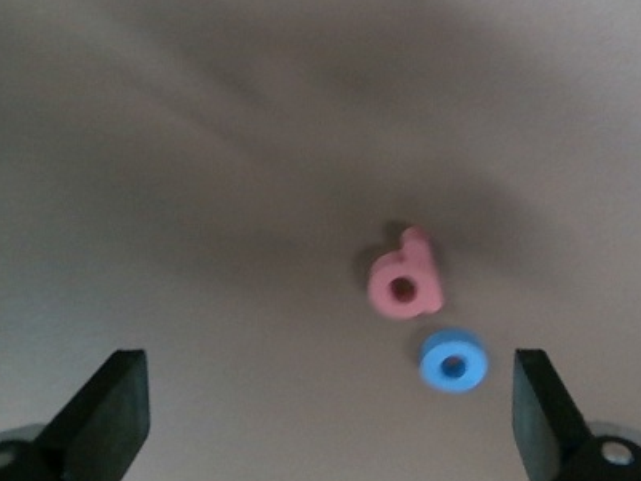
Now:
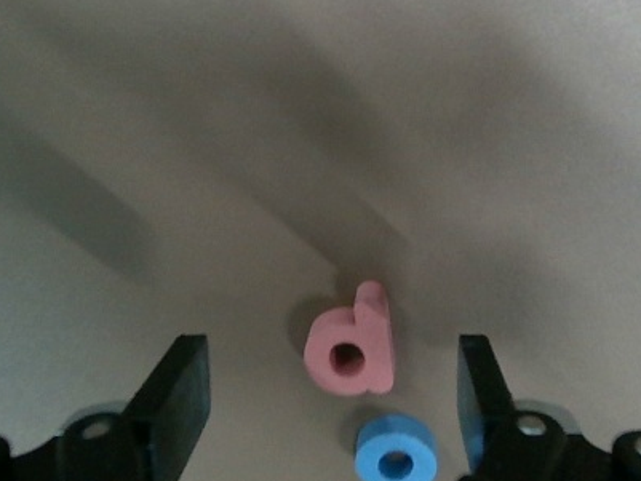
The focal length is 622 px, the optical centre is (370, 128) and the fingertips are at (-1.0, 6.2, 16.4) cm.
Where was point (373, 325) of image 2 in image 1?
[420, 262]
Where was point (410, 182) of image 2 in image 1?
[429, 140]
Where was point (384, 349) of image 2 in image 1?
[431, 279]
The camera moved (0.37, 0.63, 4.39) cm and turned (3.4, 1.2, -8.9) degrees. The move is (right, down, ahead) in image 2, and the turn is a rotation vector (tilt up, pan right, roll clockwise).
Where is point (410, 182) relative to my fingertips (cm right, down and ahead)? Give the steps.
Same point in image 1: (429, 140)
Lens distortion: small
Without the rotation = (429, 140) rotated by (-3.4, -1.2, 8.9) degrees = (411, 185)
Shift in y = 185 - 182 = 3 px, too small to triangulate
Estimated depth ≈ 16.5 cm
Right of the camera = (x - centre x) * depth / focal length = (410 - 370) * 16.5 / 622 = 1.1 cm
Down from the camera = (y - centre y) * depth / focal length = (182 - 128) * 16.5 / 622 = 1.4 cm
Offset = (right, down, depth) - fingertips = (1.1, 1.4, 16.5) - (-1.0, 6.2, 16.4) = (2.1, -4.8, 0.1) cm
Between the fingers? no
